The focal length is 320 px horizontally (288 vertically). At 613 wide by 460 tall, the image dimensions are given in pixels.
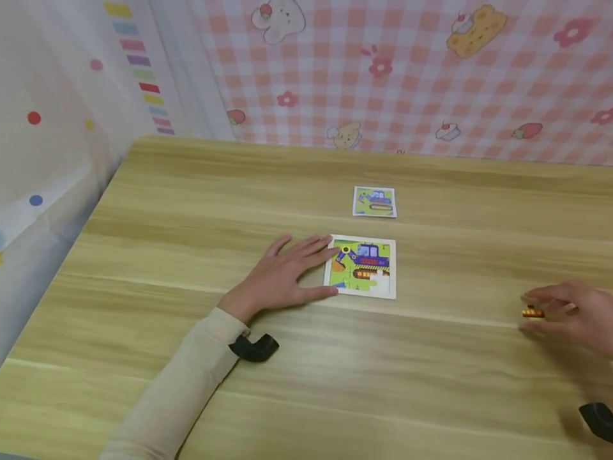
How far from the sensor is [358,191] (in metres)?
0.588

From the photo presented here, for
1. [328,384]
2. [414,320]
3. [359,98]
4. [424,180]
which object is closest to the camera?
[328,384]

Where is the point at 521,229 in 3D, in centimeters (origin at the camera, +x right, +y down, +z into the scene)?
(34.5, -0.1, 51.9)

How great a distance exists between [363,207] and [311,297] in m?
0.210

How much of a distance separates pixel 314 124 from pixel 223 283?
362 mm

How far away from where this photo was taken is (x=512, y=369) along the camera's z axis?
42.4 centimetres

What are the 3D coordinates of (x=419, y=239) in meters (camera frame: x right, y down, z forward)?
(0.185, 0.017, 0.527)

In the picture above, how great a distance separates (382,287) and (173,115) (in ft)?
1.716

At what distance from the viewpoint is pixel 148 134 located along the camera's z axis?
658mm

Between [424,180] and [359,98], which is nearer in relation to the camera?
[359,98]

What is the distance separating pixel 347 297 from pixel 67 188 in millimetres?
502

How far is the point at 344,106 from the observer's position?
558mm

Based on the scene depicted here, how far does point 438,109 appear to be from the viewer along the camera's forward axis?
20.99 inches

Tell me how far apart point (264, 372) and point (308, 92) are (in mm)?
489

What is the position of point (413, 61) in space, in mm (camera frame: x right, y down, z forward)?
(155, -272, 467)

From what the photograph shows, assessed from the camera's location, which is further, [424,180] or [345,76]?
[424,180]

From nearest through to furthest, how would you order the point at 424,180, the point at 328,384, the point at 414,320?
the point at 328,384 → the point at 414,320 → the point at 424,180

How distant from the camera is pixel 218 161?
62.9 centimetres

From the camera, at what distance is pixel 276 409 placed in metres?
0.395

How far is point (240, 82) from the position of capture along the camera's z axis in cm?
52.3

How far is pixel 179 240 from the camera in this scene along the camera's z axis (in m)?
0.533

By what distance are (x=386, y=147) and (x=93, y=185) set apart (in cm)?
56.3
